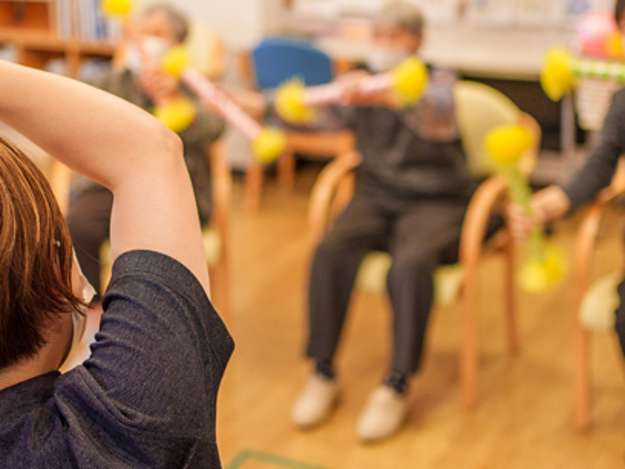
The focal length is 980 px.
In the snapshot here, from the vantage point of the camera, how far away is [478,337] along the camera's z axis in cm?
328

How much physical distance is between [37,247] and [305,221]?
12.3 feet

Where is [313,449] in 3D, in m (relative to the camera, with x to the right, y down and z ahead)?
(0.00, 0.56, 2.57)

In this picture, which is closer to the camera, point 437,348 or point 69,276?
point 69,276

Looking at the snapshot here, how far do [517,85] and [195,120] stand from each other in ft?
7.42

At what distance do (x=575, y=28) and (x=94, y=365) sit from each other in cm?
402

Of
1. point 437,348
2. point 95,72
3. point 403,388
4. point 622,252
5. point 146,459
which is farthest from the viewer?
point 95,72

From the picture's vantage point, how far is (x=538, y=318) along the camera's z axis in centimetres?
342

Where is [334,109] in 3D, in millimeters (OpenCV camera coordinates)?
(67, -378, 2950)

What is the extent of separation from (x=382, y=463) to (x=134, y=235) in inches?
72.2

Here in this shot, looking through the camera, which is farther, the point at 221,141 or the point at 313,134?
the point at 313,134

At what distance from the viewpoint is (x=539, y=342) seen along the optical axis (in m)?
3.23

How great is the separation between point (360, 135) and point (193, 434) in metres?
2.26

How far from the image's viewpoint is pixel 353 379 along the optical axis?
2.98 m

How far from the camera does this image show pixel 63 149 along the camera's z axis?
81 cm

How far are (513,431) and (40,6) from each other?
4151mm

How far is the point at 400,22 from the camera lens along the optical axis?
9.35 ft

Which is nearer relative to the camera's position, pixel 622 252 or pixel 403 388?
pixel 403 388

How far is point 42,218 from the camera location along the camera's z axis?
74cm

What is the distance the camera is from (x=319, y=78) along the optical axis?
166 inches

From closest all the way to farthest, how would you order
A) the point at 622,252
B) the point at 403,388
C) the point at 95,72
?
1. the point at 403,388
2. the point at 622,252
3. the point at 95,72

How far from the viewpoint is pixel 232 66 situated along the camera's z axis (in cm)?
498

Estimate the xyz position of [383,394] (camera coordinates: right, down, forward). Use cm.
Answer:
(19, 43, 267)
